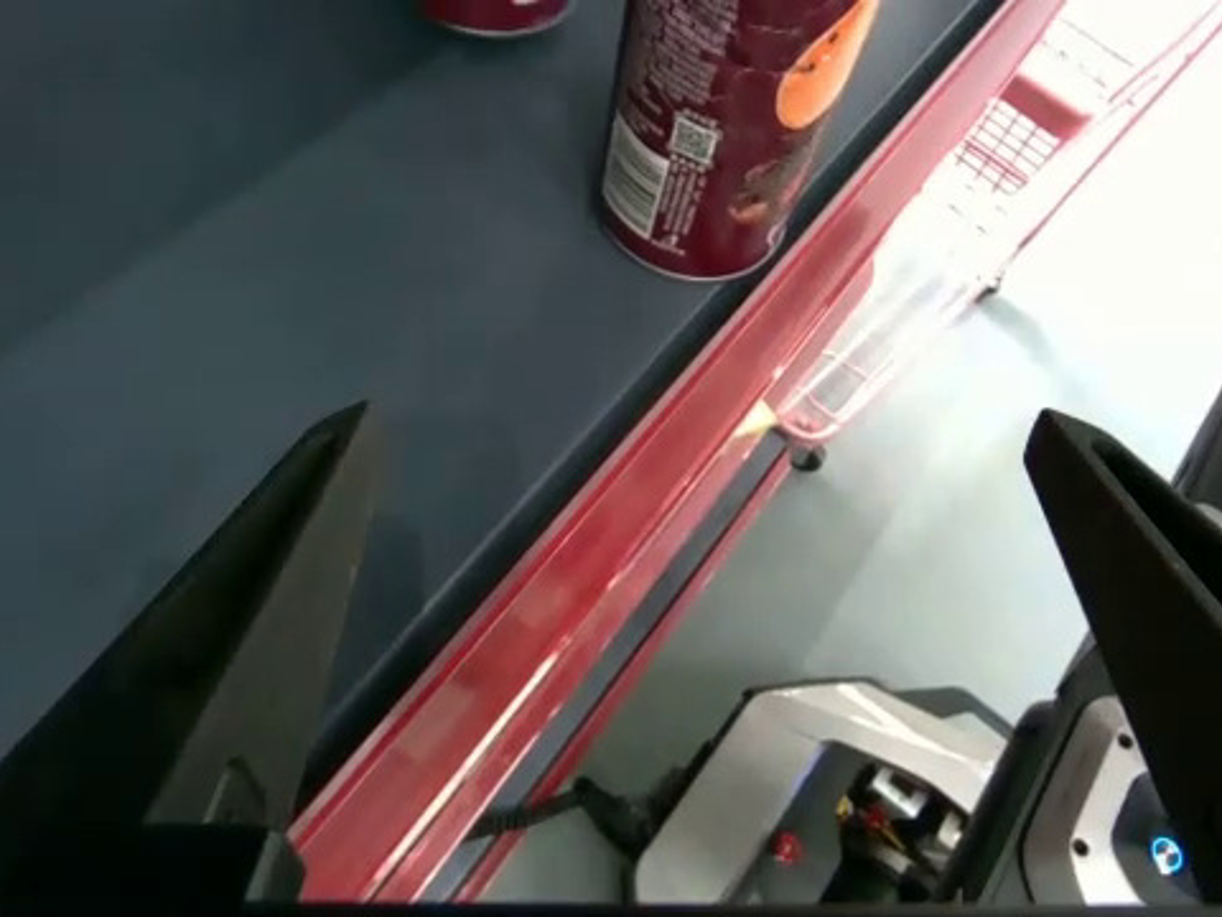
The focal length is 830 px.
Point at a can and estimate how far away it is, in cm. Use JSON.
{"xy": [737, 64], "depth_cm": 20.4}
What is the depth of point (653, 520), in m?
0.266
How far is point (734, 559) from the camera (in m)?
1.229
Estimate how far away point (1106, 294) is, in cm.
163.0
